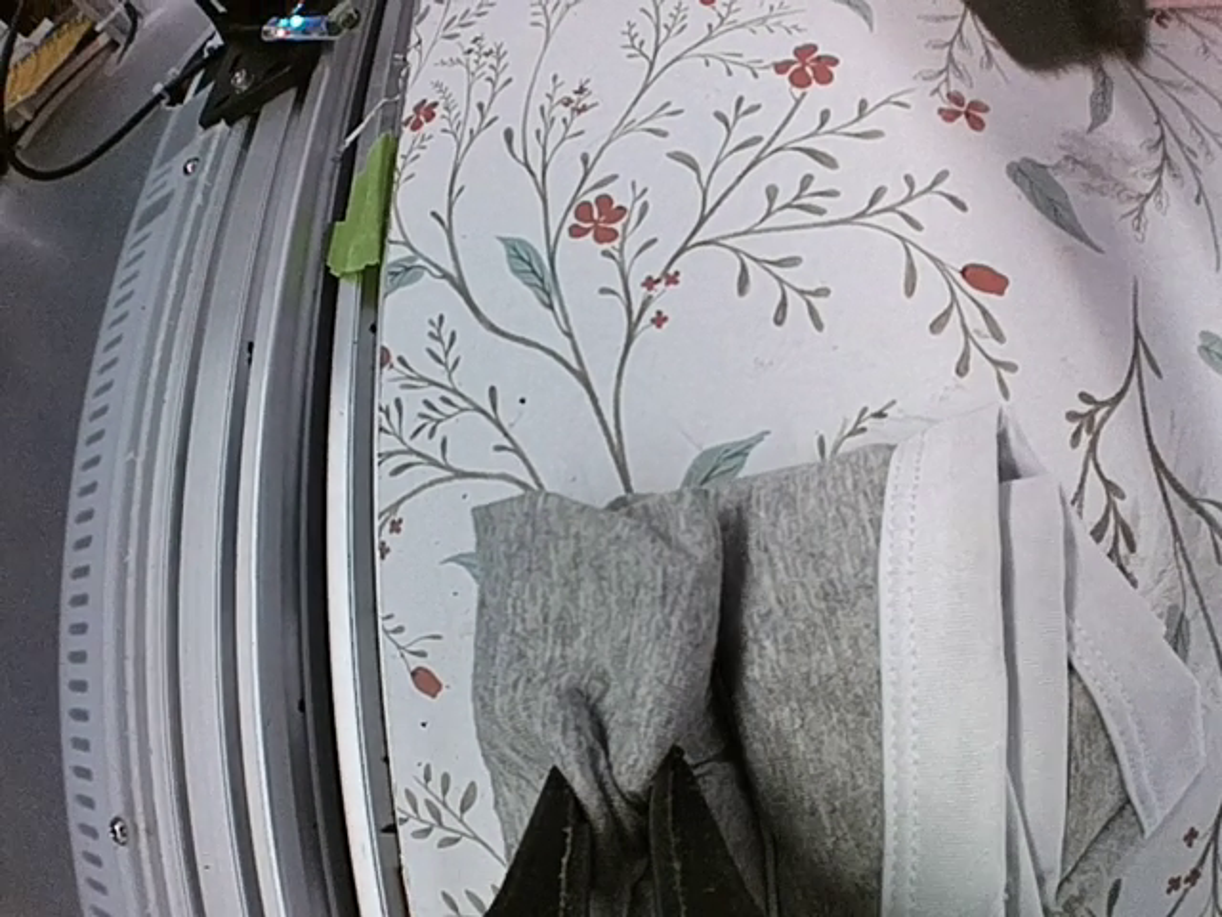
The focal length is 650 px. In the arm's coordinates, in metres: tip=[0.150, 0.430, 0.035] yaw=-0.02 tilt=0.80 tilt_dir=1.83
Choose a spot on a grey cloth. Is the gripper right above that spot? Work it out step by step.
Grey cloth: pixel (642, 602)
Going straight down, the gripper lands at: (622, 787)
Gap right in the picture ≈ 0.006 m
Gap up in the picture ≈ 0.029 m
Picture right, in the arm's axes = (cos(yaw), sin(yaw)) = (cos(-0.02), sin(-0.02)) = (1.000, -0.020)
Picture up, in the arm's axes = (-sin(yaw), cos(yaw)) = (0.020, 1.000)
Move = gap right × picture right + gap up × picture up = 0.006 × (1.000, -0.020) + 0.029 × (0.020, 1.000) = (0.007, 0.029) m
New position = tip + move = (0.150, 0.430) + (0.007, 0.029) = (0.157, 0.459) m
Length of the move = √(0.007² + 0.029²) = 0.030 m
Lined up (within 0.02 m)? 0.030 ≥ 0.02, so no
